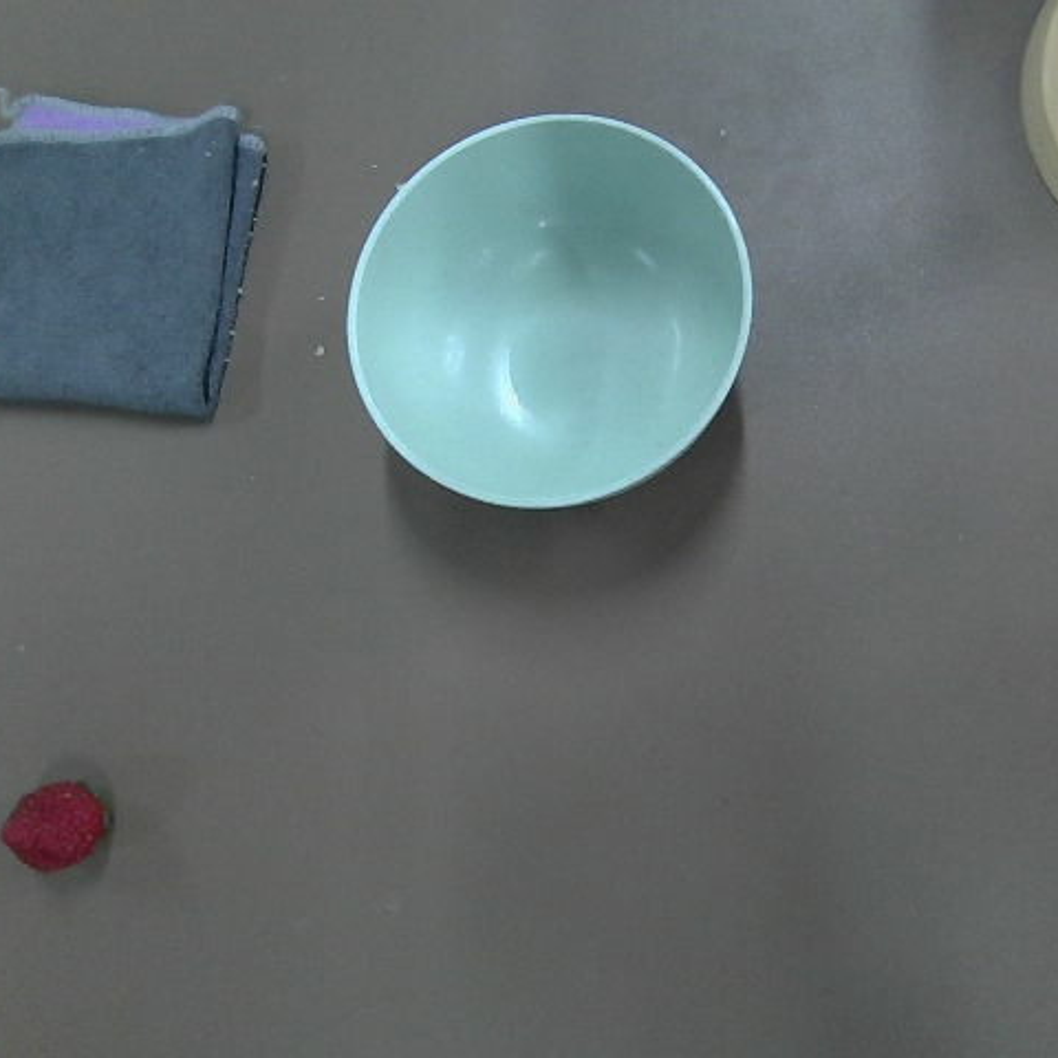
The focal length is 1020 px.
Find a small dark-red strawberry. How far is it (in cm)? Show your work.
Location: (54, 827)
Opposite edges: (25, 794), (88, 856)
Span in the image = sqrt((88 - 25)**2 + (856 - 794)**2) = 88 px
Physical span ~ 3.1 cm
Depth = focal length * physical span / span in the image = 1020 * 3.1 / 88 = 35.9 cm
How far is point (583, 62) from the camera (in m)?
0.41
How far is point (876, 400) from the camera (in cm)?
36.7
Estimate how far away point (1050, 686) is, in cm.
34.3
